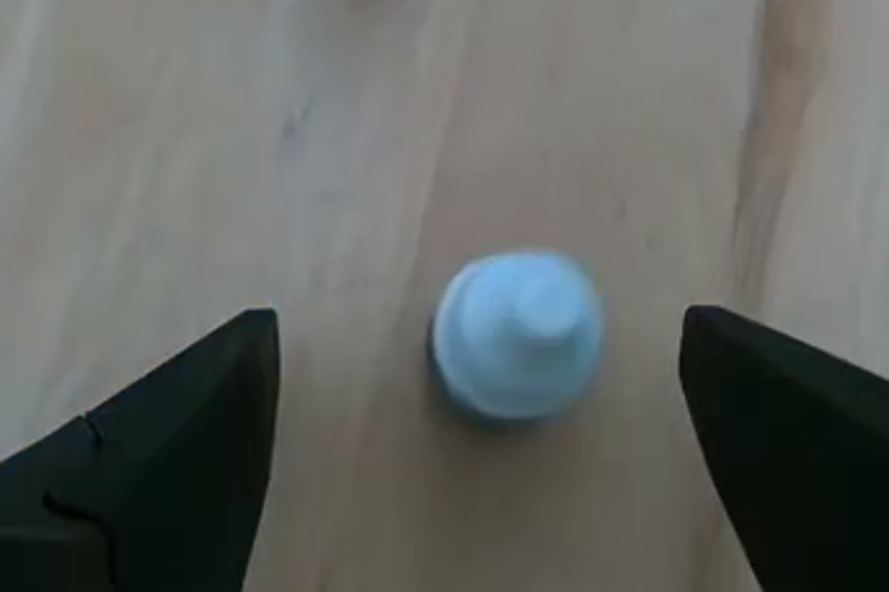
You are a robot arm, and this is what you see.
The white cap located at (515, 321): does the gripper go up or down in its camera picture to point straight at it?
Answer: Up.
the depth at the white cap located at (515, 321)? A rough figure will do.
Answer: 84 millimetres.
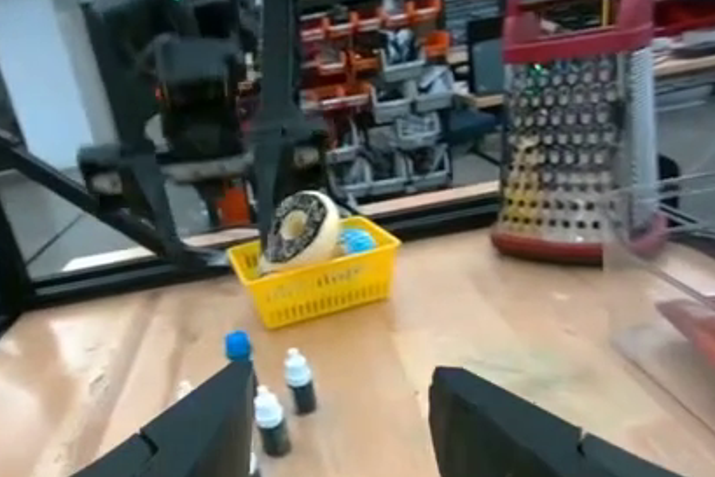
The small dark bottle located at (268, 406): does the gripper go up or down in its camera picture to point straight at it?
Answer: Down.
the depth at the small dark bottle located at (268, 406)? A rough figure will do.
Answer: 359 millimetres.
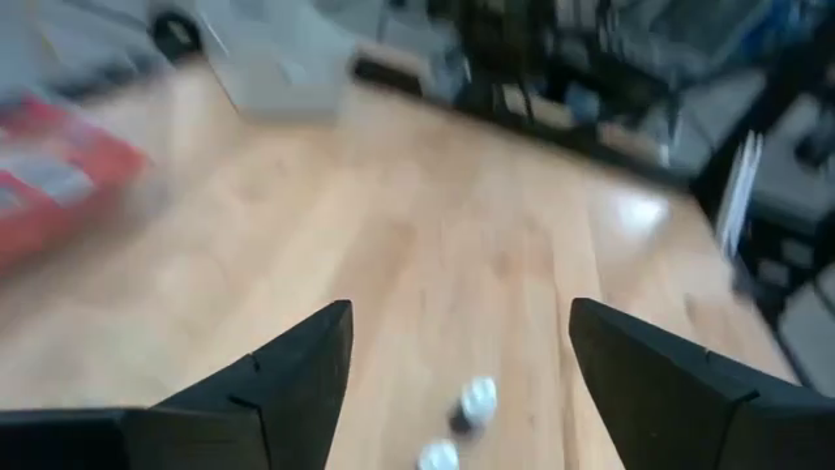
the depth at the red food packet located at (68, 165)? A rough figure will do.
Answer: 295 millimetres.
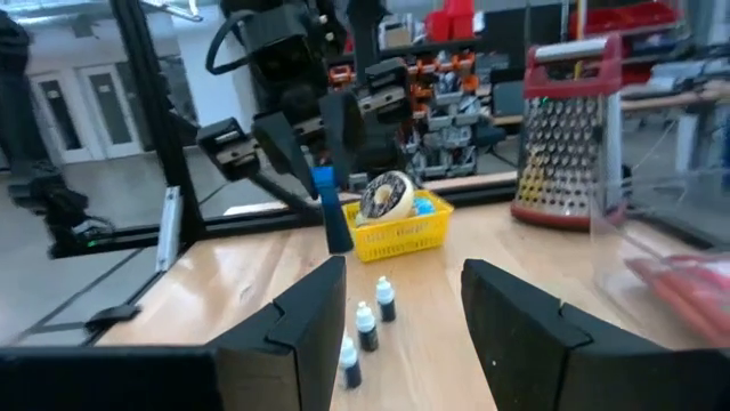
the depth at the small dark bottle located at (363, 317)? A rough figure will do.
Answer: 343 millimetres.
